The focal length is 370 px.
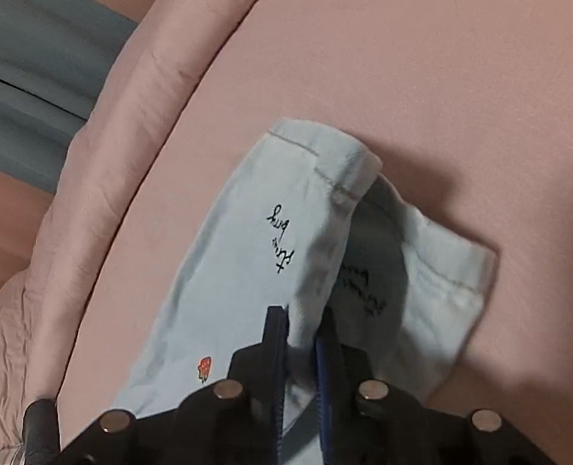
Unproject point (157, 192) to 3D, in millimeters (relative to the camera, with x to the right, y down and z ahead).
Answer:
(-167, -50, 453)

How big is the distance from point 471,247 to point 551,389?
58 millimetres

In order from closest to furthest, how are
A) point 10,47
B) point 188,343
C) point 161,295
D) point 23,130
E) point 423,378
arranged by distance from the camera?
1. point 423,378
2. point 188,343
3. point 161,295
4. point 10,47
5. point 23,130

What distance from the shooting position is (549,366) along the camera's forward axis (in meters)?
0.090

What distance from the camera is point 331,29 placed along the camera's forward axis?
0.256 metres

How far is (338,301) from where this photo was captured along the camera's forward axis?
149 mm

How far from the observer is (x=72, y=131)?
43.83 inches

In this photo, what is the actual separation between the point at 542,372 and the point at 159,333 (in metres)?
0.241

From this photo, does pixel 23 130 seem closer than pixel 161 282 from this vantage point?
No

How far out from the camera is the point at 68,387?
0.626 metres

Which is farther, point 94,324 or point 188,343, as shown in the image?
point 94,324

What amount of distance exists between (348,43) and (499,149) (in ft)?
0.491

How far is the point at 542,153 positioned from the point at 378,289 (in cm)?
8.5

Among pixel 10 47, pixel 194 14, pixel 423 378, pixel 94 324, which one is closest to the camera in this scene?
pixel 423 378

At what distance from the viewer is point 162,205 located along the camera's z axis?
419mm

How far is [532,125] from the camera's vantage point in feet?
0.382

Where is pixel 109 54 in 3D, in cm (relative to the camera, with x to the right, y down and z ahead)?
(-60.5, -59.2, 103.4)

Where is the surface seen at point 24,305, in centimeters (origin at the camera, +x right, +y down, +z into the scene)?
(-98.0, 27.7, 110.0)

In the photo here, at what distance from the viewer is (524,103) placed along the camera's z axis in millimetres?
121

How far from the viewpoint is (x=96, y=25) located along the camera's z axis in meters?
0.970

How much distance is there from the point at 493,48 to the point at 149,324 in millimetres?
360

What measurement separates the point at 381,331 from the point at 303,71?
207 mm

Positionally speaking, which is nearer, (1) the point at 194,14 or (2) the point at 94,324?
(1) the point at 194,14
